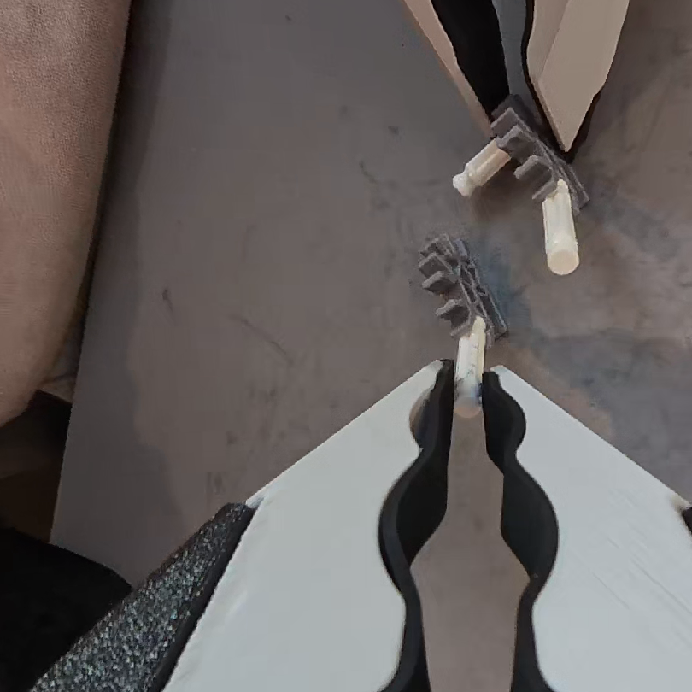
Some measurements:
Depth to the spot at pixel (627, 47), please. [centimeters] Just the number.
15.8
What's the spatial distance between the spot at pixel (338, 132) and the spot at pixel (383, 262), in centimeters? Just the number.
4.2
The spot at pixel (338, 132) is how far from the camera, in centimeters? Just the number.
22.1
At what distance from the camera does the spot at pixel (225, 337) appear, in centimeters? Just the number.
26.1
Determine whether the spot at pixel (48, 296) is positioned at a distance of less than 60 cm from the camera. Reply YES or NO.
YES
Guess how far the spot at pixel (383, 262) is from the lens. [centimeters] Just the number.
20.9
